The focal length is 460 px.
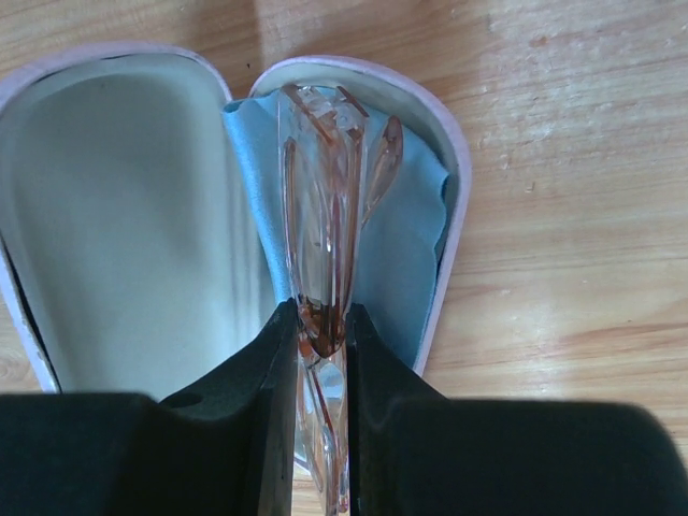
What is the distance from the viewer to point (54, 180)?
0.094 meters

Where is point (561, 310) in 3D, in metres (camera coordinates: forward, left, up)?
(0.149, -0.070, -0.017)

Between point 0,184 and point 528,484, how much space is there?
0.099m

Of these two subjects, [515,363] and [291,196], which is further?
[515,363]

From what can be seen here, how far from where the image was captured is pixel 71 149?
95 millimetres

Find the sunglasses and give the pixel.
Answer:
(323, 204)

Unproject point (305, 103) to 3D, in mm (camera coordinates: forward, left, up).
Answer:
(107, 9, 36)

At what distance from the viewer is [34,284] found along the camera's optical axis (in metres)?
0.098

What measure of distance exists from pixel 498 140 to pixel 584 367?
0.091m

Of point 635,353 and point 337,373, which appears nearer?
point 337,373

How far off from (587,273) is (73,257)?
0.140 meters

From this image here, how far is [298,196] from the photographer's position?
11.5cm

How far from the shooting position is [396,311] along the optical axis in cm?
11.3

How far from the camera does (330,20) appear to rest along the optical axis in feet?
0.368

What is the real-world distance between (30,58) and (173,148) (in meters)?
0.057

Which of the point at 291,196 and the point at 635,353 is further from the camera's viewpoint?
the point at 635,353

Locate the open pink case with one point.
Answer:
(118, 215)

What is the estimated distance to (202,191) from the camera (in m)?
0.136

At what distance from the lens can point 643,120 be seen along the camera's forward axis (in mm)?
112
